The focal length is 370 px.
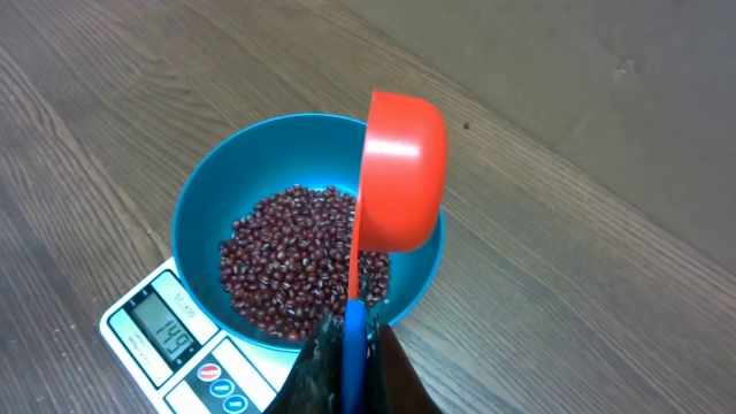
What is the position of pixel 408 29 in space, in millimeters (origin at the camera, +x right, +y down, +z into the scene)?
(57, -226, 478)

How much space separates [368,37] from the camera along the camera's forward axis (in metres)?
0.512

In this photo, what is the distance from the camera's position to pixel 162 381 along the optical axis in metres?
0.257

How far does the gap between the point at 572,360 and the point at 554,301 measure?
0.050m

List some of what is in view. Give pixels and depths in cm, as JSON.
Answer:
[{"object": "red scoop", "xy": [403, 173], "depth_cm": 12.3}]

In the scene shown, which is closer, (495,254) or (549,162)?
(495,254)

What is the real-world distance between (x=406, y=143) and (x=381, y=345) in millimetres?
69

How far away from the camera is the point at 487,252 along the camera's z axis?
35.4 centimetres

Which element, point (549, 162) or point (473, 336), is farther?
point (549, 162)

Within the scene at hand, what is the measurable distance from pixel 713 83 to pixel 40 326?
556 millimetres

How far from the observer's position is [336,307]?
0.827 feet

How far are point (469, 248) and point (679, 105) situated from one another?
216 millimetres

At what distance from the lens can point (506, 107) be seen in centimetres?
44.1

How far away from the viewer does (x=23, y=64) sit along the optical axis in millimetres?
420

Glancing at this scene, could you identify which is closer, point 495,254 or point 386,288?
point 386,288

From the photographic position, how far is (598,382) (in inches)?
11.89

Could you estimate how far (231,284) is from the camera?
25.4 cm

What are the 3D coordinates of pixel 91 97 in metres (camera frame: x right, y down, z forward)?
(-0.300, -0.118, 0.405)
